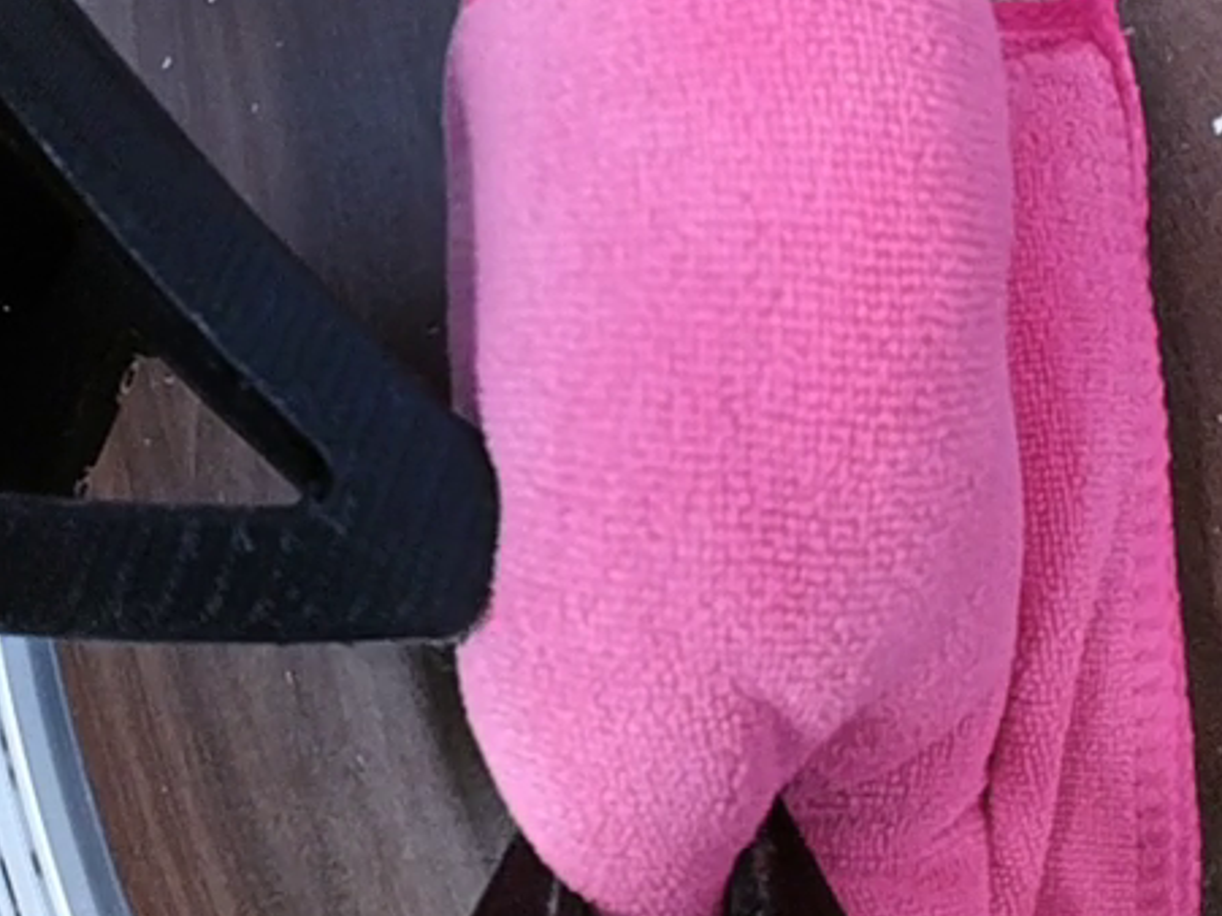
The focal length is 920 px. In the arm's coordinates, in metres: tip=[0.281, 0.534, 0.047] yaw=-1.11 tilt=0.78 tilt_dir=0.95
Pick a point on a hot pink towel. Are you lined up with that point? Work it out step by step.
Hot pink towel: at (808, 369)
Where the gripper would land, going straight down: (758, 754)
Offset right in the image ≈ 0.025 m
Offset up in the image ≈ 0.043 m
Image right, in the arm's axes = (cos(yaw), sin(yaw)) = (cos(-1.11), sin(-1.11)) = (0.445, -0.896)
Image up, in the arm's axes = (-sin(yaw), cos(yaw)) = (0.896, 0.445)
Move = offset right × image right + offset up × image up = 0.025 × (0.445, -0.896) + 0.043 × (0.896, 0.445) = (0.050, -0.003) m
Target = tip + move = (0.281, 0.534) + (0.050, -0.003) = (0.331, 0.531) m
Distance to move = √(0.050² + (-0.003)²) = 0.050 m
Lined up (within 0.02 m)? 0.050 ≥ 0.02, so no
